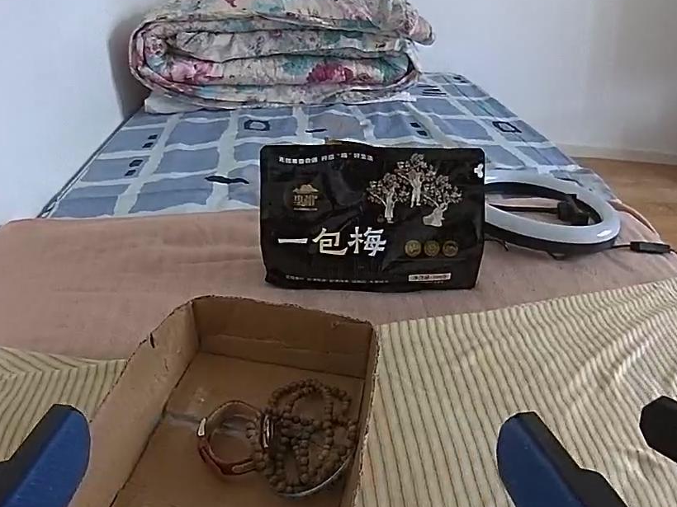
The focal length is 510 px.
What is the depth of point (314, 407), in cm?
39.4
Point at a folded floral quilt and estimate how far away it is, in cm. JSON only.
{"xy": [279, 40], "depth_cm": 114.2}
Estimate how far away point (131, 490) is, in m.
0.330
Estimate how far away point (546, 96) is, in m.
1.667
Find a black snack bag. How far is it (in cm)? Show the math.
Pixel: (371, 215)
Opposite edges: (259, 214), (484, 218)
Span in pixels = sqrt((484 - 259)**2 + (218 - 214)**2) = 225 px
True span ~ 23.6 cm
Depth = focal length * true span / span in pixels = 510 * 23.6 / 225 = 53.5 cm
